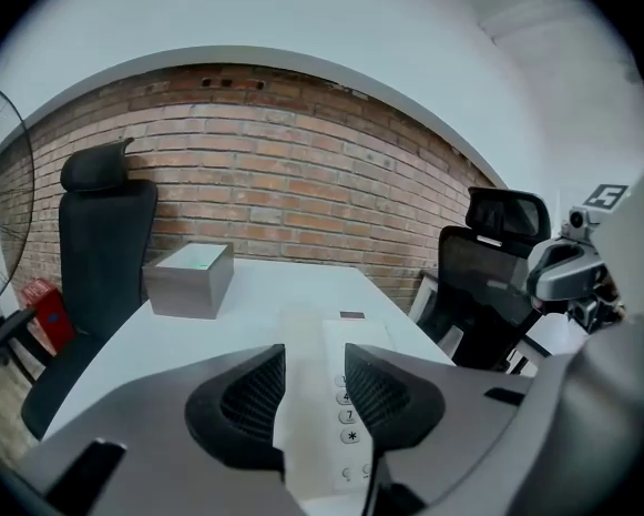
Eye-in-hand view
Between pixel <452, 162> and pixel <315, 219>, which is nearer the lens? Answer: Looking at pixel <315, 219> and pixel <452, 162>, what sits nearer the lens is pixel <315, 219>.
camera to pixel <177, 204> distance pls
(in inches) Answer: Pixel <177, 204> has a depth from the camera of 18.2 inches.
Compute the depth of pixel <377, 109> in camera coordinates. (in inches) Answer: The distance from the camera to pixel <377, 109> is 21.2 inches.
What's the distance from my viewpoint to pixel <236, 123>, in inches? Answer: Measured from the camera, pixel <236, 123> is 17.2 inches away.
